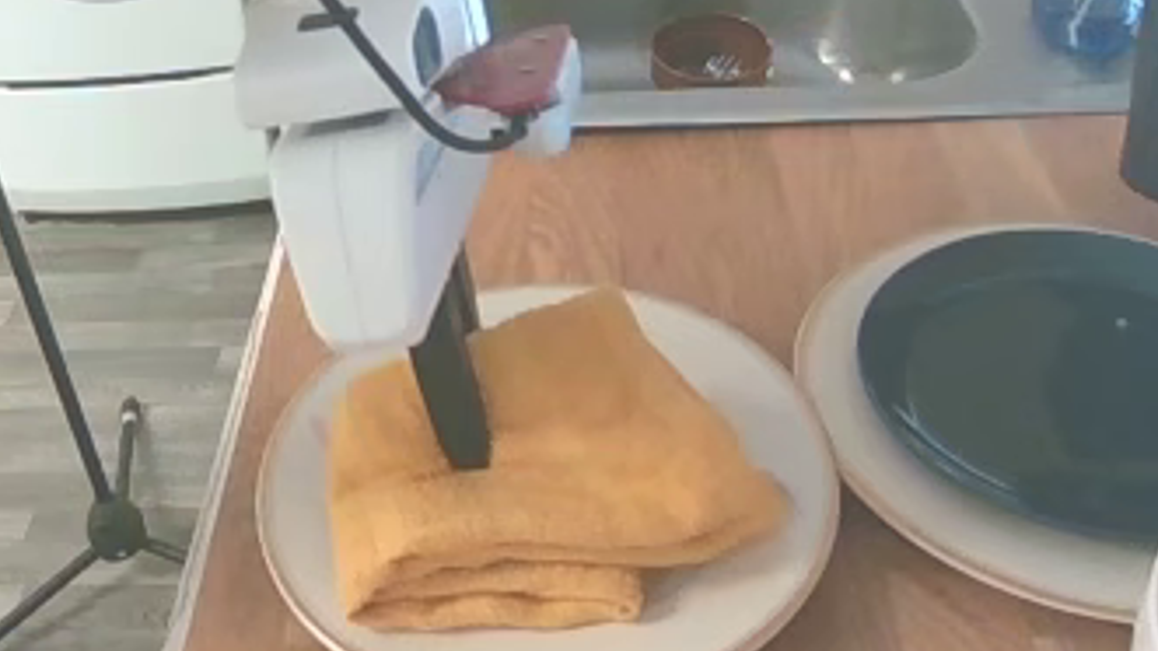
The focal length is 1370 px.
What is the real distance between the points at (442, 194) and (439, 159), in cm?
1.4
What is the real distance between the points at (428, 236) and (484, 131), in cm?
13.1
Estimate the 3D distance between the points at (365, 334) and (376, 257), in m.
0.030
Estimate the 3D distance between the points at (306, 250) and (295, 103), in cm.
5.0
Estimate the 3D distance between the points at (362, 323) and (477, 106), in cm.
17.0
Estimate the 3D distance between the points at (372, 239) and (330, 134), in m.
0.038
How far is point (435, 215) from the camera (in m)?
0.503
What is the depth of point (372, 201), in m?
0.451
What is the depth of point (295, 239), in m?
0.459
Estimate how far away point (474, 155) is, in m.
0.582
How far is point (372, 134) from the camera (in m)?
0.455
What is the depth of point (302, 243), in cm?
45.9
